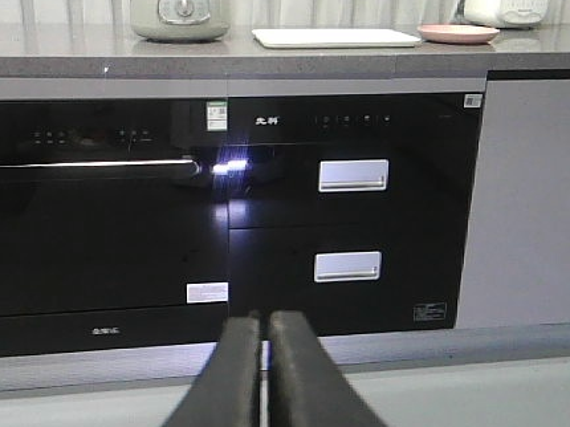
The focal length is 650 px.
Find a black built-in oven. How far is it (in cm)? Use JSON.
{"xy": [88, 223], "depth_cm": 145.3}
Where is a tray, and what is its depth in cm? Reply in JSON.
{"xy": [336, 37], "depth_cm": 163.2}
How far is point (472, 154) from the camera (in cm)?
154.0
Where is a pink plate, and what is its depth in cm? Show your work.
Pixel: (457, 32)
Edge pixels: (420, 34), (497, 34)
Size in pixels = 497 - 420 = 77 px
Actual size ≈ 18.0 cm
Depth = focal length * actual size / size in pixels = 650 * 18.0 / 77 = 151.9 cm
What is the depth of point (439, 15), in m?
2.05
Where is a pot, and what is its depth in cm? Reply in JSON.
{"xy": [179, 9], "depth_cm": 148.3}
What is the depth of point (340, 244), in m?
1.58
